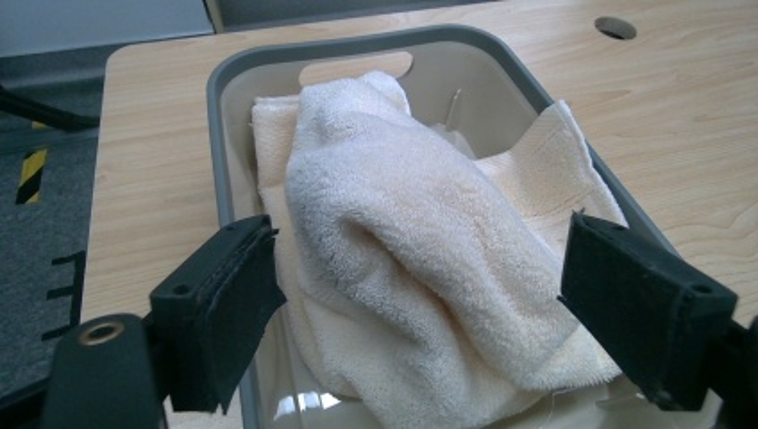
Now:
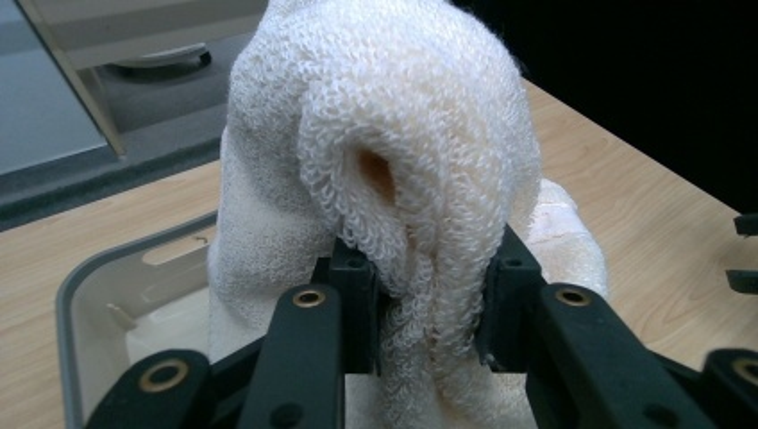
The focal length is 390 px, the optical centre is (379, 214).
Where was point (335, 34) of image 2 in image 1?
moved
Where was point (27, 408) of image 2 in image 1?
[150, 221]
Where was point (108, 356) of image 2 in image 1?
[246, 180]
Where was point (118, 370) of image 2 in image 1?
[253, 202]
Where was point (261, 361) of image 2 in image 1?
on the gripper
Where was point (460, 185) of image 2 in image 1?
moved
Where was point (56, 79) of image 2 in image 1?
out of view
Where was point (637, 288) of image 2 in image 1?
out of view
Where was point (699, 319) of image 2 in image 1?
out of view
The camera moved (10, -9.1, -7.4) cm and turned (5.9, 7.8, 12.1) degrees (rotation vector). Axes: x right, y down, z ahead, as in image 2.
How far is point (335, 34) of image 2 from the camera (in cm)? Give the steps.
In image 1: it moved, so can't triangulate
Estimated depth ≈ 7.2 cm
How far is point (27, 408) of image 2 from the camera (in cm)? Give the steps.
In image 1: (150, 221)
Lens distortion: small
Without the rotation = (150, 221) rotated by (-5.9, -7.8, -12.1) degrees = (80, 323)
Parallax in y = 323 − 408 = -85 px
Pixels from centre = 323 − 214 = 109 px
Depth = (focal length × move down − pixels from centre × move ahead) / parallax = (390 × (-9.1) − 109 × (-7.4)) / (-85) = (-3549 − (-806.6)) / (-85) = -2742.4 / (-85) = 32.3 cm
